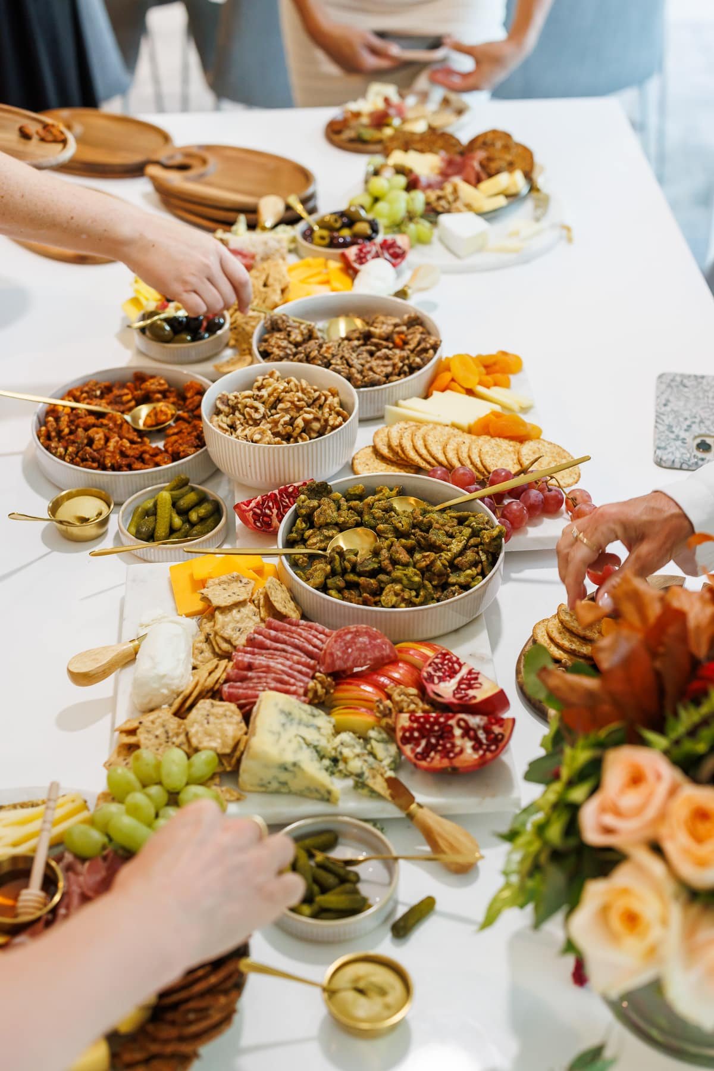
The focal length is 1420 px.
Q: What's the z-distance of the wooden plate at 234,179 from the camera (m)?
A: around 2.06 metres
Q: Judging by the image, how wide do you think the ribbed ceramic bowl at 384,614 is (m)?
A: around 0.20 metres
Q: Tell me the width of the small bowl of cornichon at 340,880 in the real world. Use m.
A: around 0.10 metres
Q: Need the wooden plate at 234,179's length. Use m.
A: around 0.23 metres
